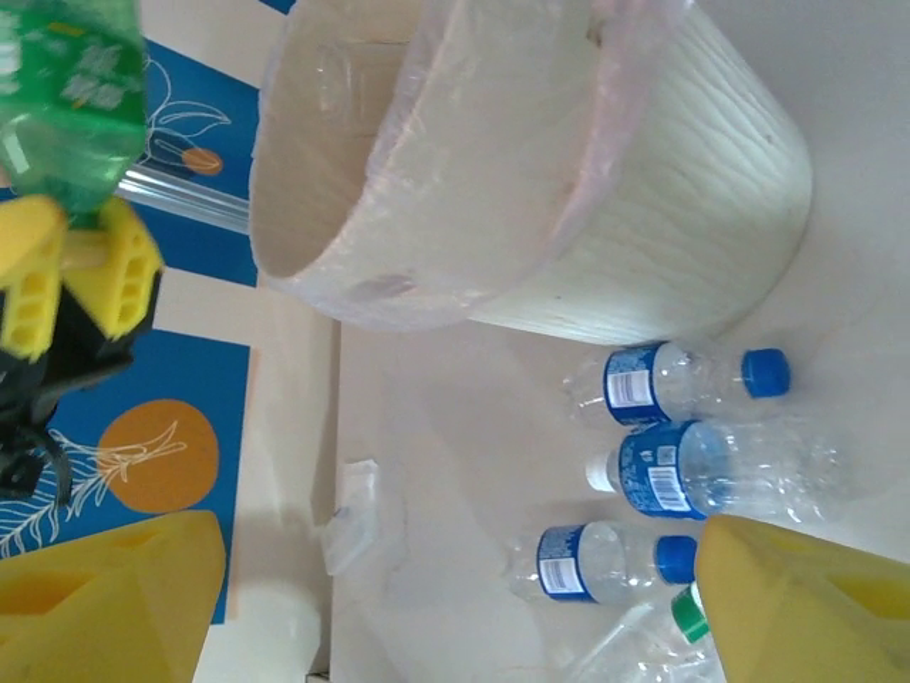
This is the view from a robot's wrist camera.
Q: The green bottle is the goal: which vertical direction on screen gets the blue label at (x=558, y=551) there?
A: up
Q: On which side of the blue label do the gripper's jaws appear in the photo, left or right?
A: left
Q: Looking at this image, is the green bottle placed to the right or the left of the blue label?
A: left
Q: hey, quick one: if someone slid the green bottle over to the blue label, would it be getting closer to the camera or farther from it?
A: farther
